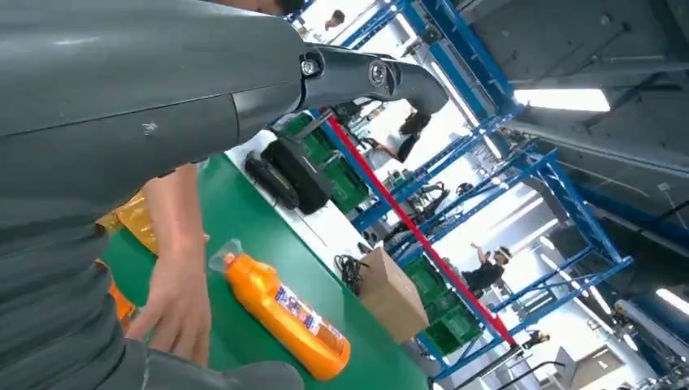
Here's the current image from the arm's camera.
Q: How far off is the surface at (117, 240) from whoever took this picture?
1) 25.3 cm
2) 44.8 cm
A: 2) 44.8 cm
